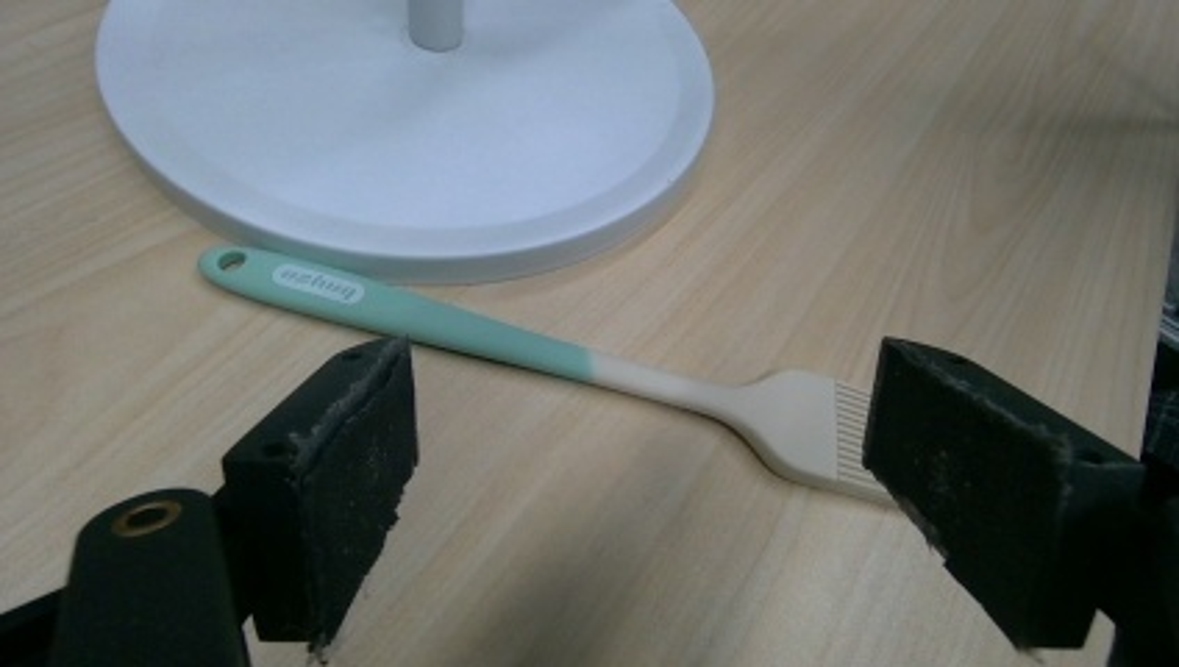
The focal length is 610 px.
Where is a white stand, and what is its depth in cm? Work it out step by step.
Location: (410, 140)
Endpoints: (126, 141), (702, 141)
Size in pixels = 702 - 126 = 576 px
True size ≈ 17.7 cm
Depth = focal length · true size / size in pixels = 610 · 17.7 / 576 = 18.7 cm
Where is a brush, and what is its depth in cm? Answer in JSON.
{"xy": [796, 412], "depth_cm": 16.3}
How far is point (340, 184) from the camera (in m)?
0.176
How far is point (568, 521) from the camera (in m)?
0.145
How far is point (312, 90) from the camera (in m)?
0.196
